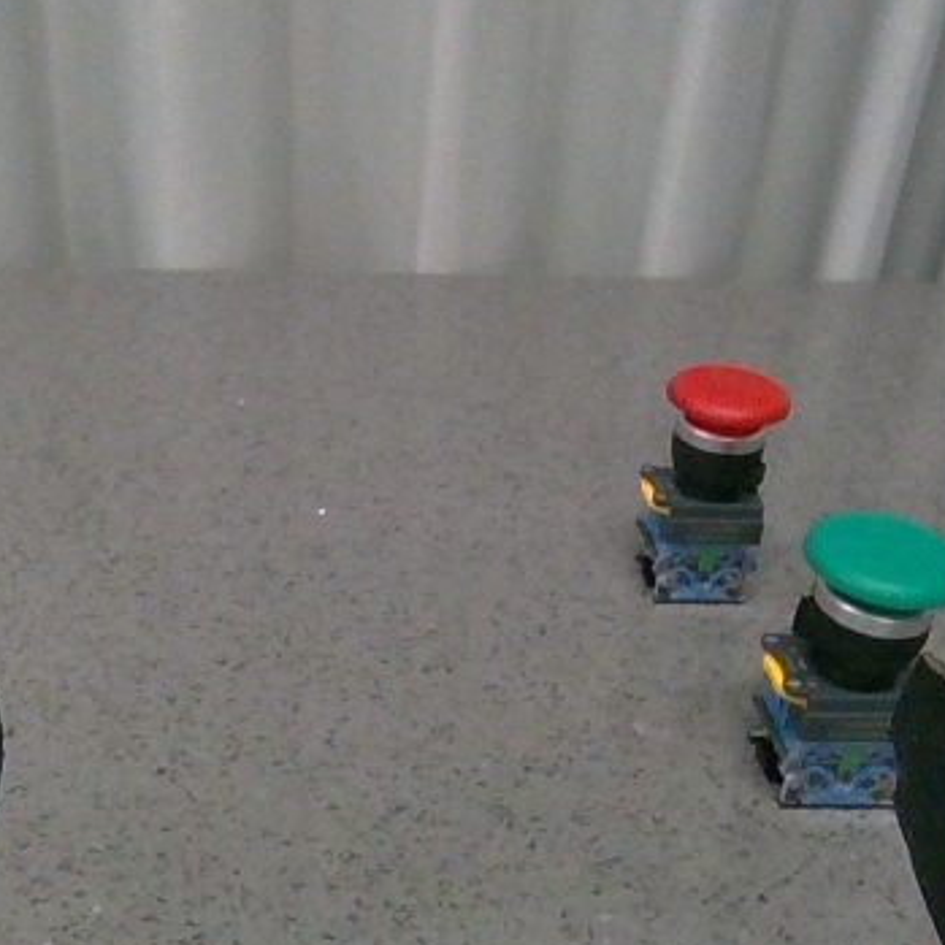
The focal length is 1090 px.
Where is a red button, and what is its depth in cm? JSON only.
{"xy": [724, 402], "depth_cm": 34.4}
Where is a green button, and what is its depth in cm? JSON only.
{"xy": [886, 564], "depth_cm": 26.8}
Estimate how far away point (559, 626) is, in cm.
36.5
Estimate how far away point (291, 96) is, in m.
0.657
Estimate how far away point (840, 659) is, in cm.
27.7
